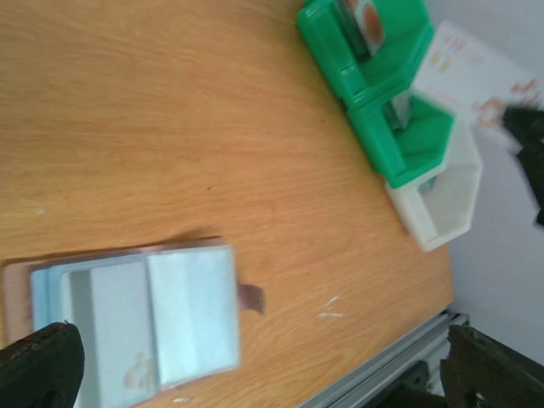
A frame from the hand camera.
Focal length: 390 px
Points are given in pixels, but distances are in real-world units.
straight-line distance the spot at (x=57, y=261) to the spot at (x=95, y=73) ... 12.6 centimeters.
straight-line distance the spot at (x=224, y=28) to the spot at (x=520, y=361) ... 34.0 centimeters.
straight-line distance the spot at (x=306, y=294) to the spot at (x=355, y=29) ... 32.5 centimeters.
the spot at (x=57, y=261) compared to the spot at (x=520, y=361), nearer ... The spot at (x=520, y=361).
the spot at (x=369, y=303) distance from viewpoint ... 47.9 centimeters.
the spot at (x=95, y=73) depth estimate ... 25.3 centimeters.
